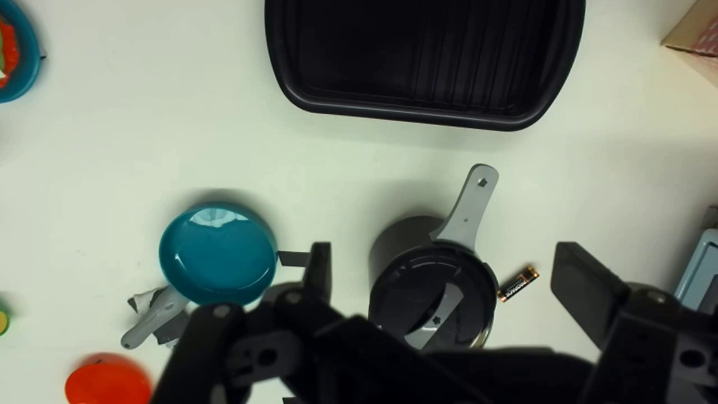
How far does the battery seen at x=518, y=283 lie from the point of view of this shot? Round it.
44 cm
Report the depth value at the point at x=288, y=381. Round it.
12 cm
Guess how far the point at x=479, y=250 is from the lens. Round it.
44 cm
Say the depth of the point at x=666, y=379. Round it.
8 cm
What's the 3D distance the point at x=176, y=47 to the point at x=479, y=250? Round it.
35 cm
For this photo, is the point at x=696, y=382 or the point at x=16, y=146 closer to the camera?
The point at x=696, y=382
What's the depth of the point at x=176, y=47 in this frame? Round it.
36 cm
